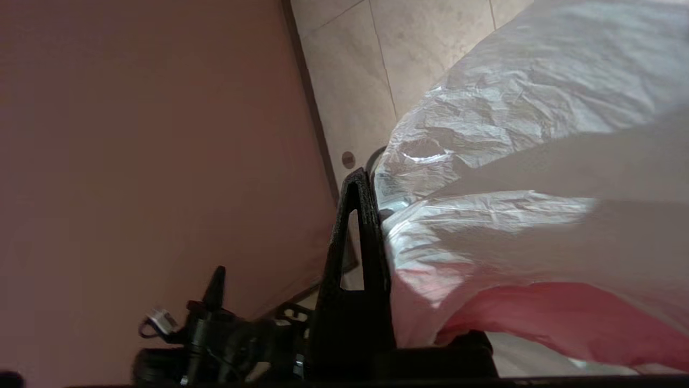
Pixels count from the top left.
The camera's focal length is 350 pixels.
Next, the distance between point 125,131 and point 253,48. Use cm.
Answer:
about 45.6cm
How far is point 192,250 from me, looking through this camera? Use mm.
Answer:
about 875mm
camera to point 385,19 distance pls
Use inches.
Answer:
about 37.0in
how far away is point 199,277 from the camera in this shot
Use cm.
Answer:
about 88.0cm
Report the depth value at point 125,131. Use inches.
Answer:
about 31.3in
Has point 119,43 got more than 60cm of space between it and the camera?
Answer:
yes
